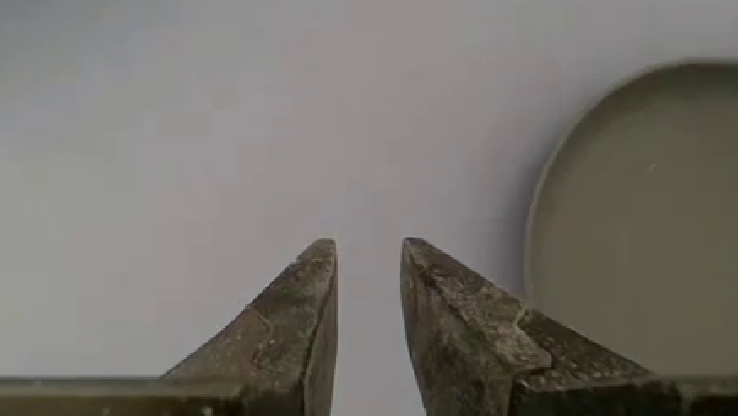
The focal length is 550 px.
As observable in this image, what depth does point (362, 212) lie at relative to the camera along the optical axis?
0.837 feet

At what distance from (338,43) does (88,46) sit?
0.386ft

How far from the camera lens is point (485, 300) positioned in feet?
0.26

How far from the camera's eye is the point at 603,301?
10.53 inches

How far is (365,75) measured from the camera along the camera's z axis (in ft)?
0.85

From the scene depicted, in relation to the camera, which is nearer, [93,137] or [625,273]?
[93,137]

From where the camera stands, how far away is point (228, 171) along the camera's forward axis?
247mm

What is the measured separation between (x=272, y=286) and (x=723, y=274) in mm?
269

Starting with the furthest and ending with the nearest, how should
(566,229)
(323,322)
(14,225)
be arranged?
(566,229), (14,225), (323,322)

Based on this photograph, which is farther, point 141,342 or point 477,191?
point 477,191

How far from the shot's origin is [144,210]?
24.0cm

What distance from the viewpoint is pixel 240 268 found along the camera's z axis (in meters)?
0.24

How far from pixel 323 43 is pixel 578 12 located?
0.431ft

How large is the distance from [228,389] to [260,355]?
28 mm

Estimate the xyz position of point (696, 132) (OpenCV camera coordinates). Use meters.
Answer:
(0.161, -0.037, 0.280)

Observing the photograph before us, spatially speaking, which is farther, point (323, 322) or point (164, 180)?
point (164, 180)

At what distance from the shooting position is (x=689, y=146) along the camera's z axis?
28.0 centimetres

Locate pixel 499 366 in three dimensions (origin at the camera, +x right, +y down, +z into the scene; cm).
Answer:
(1.4, 1.8, 6.4)

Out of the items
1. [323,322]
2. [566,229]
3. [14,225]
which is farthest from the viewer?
[566,229]

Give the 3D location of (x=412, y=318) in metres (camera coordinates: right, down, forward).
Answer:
(0.007, 0.019, 0.098)

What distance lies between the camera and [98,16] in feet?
0.80

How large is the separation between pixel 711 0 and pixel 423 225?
197mm

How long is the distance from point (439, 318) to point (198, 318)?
0.597 ft
